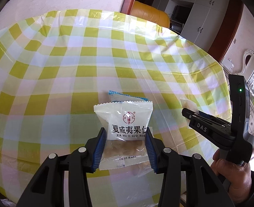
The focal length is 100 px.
Is the checked tablecloth located at x=57, y=76 or the spot at pixel x=154, y=71 the nearer one?
Answer: The checked tablecloth located at x=57, y=76
Is the white snack packet located at x=124, y=127 or the spot at pixel x=212, y=81 the nearer one?
Answer: The white snack packet located at x=124, y=127
Is the spot at pixel x=98, y=143 or the spot at pixel x=90, y=50 the nearer one?
Answer: The spot at pixel x=98, y=143
Is the spot at pixel x=174, y=159 or the spot at pixel x=55, y=51 the nearer one?
Answer: The spot at pixel x=174, y=159
How far into the scene is the spot at pixel x=41, y=93, counting from the camera? [centimetres]
Answer: 17.7 cm
